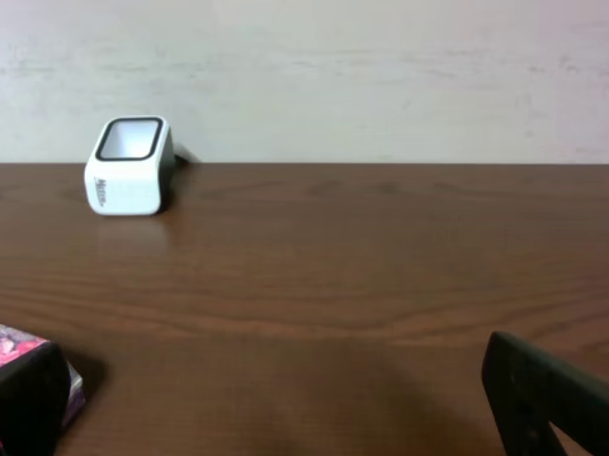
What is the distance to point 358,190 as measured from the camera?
0.532 meters

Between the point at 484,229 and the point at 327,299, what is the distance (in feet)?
0.668

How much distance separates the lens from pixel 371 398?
0.906 feet

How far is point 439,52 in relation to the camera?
1.741 feet

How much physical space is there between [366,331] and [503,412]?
0.237 m

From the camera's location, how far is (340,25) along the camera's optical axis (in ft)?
1.685

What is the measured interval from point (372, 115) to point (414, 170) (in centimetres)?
9.5

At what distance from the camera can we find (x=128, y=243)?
428 millimetres

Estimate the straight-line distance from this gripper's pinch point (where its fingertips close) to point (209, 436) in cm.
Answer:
18.8

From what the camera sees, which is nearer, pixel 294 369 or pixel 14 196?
pixel 294 369

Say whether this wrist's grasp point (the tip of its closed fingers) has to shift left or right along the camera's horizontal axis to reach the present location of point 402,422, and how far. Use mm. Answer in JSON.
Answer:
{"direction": "right", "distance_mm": 69}

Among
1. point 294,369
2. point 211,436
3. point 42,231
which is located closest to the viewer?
point 211,436

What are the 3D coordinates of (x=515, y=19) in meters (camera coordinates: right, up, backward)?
(0.251, 0.250, -0.512)

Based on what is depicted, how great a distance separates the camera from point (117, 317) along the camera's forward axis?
333 mm

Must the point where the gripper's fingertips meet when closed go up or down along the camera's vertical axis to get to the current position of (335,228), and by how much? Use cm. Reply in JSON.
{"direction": "up", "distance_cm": 3.4}

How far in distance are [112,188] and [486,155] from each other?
50.0cm

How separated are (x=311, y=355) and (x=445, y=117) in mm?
407

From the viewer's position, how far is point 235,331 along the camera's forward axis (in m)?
0.324

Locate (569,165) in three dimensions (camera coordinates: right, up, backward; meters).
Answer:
(0.361, 0.086, -0.595)

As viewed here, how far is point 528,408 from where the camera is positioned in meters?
0.086

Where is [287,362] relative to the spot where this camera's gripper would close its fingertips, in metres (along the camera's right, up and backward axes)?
(-0.004, -0.064, -0.205)

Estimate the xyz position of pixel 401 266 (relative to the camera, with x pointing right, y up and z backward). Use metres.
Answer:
(0.090, -0.036, -0.398)

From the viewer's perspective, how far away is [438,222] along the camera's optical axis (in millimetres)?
466

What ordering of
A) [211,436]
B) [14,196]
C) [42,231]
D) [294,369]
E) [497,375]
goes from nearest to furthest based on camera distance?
1. [497,375]
2. [211,436]
3. [294,369]
4. [42,231]
5. [14,196]

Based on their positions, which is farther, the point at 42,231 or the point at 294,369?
the point at 42,231

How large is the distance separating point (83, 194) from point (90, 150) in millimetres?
114

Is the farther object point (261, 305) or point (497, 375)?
point (261, 305)
